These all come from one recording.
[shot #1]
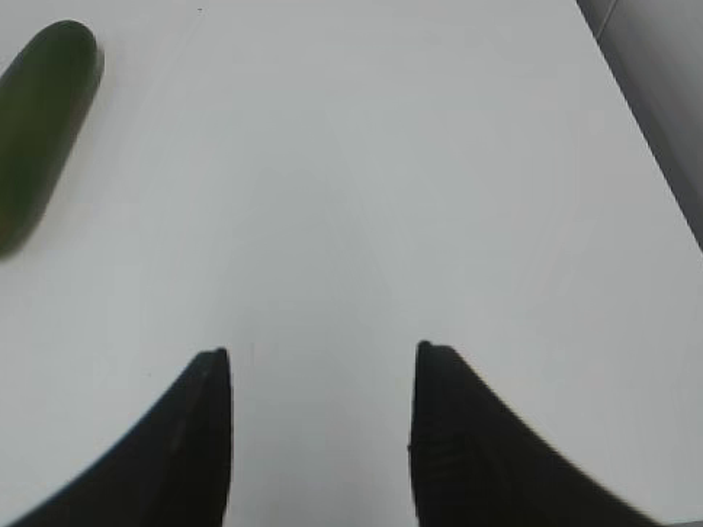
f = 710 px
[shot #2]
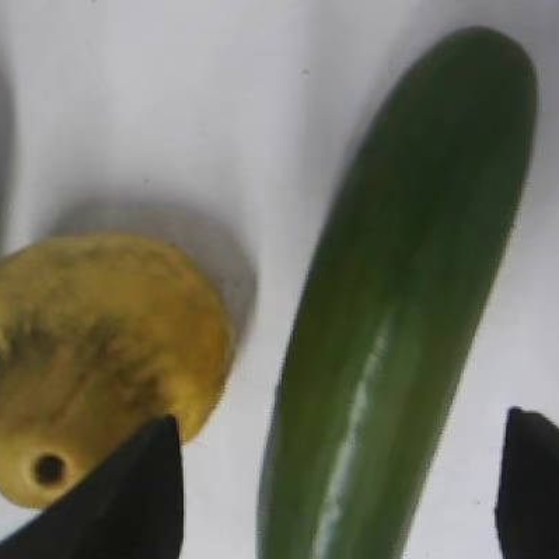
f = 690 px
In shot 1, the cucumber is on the left.
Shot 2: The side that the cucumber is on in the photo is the right.
